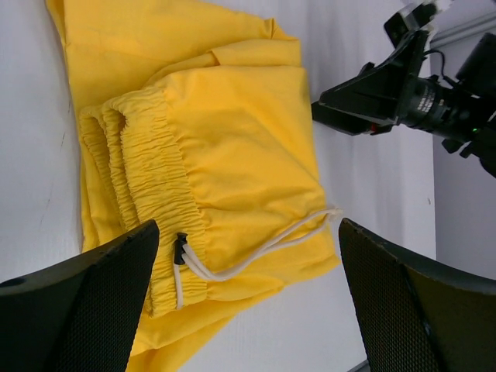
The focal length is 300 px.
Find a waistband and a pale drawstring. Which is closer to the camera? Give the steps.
Waistband: pixel (148, 178), depth ≈ 22.4 cm
Pale drawstring: pixel (257, 253), depth ≈ 27.3 cm
Depths: 22.4 < 27.3
Answer: waistband
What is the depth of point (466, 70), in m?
0.332
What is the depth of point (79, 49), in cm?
21.5
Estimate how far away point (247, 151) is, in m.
0.283
